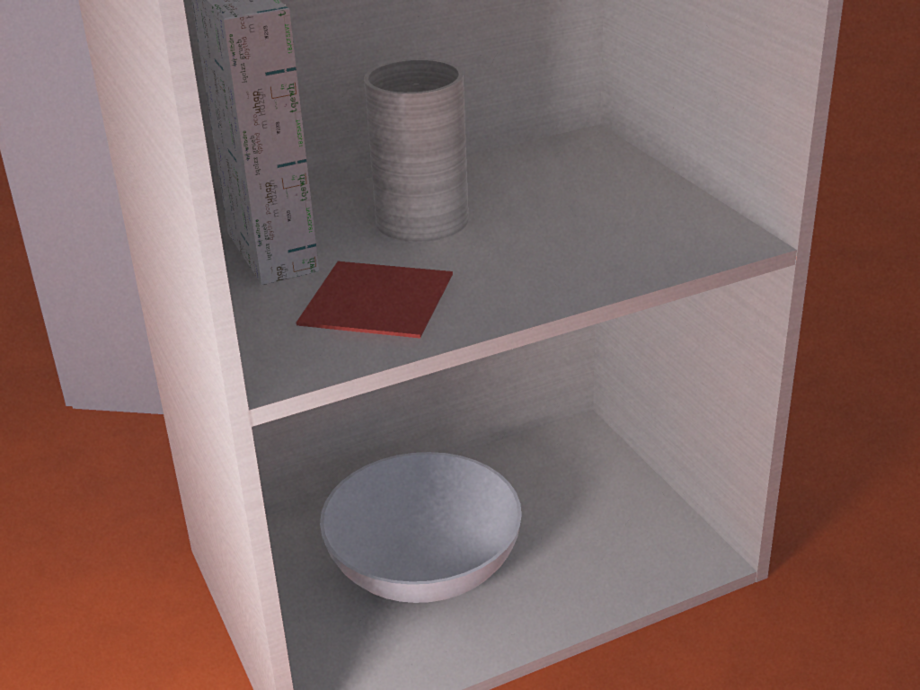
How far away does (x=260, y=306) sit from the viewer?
0.793m

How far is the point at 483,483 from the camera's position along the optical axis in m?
1.034

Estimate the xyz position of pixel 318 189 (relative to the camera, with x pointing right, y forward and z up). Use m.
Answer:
(-0.108, 0.938, 0.119)

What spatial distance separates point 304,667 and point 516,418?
1.082ft

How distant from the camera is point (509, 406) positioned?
1133mm

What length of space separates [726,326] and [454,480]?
0.270 meters

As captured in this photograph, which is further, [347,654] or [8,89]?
[8,89]

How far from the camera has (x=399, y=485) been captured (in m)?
1.050

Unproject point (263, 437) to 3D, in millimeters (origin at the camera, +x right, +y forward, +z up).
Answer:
(-164, 1027, -77)

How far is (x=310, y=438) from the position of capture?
3.442ft

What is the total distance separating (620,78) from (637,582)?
1.318 ft

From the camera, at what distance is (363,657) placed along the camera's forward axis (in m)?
0.926

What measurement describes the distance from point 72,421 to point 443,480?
16.04 inches

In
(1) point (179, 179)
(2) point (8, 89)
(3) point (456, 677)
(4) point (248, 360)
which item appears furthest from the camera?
(2) point (8, 89)

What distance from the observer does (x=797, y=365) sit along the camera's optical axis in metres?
1.254

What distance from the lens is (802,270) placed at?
84.2cm

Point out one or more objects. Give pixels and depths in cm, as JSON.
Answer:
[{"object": "bowl", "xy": [420, 526], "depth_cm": 104.2}]

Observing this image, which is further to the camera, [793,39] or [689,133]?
[689,133]
